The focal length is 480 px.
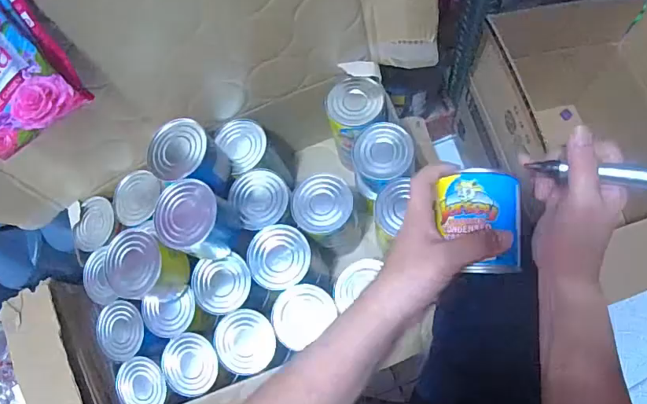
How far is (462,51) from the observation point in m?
0.689

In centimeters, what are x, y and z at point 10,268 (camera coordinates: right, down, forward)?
(-58.2, 9.1, 74.7)

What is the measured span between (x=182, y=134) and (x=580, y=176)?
15.46 inches

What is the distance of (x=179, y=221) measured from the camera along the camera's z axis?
1.592ft

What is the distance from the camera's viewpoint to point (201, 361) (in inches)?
20.62

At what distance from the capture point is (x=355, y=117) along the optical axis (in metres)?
0.586

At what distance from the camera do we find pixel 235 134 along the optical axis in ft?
1.897

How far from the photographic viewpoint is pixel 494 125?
25.77 inches

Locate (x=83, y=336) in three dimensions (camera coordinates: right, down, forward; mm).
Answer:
(-432, 215, 756)

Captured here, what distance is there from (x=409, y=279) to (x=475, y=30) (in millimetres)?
424

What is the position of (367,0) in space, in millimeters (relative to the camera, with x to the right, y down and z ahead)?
(40, -218, 484)

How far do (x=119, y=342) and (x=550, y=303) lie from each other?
0.494 m

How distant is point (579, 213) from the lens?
30.2 cm

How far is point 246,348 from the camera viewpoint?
1.712ft

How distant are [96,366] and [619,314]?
3.216 feet

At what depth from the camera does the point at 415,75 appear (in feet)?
2.432
